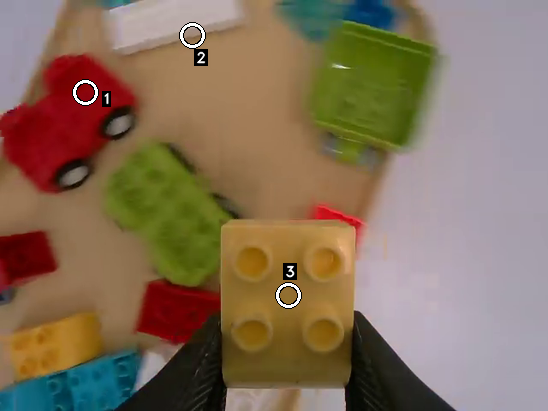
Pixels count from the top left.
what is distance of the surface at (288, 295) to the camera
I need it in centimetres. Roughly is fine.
8cm
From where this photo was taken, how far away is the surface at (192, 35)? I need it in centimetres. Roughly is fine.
24cm
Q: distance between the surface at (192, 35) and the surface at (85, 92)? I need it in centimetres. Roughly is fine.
9cm
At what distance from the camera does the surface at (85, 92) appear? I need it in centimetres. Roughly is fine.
23cm
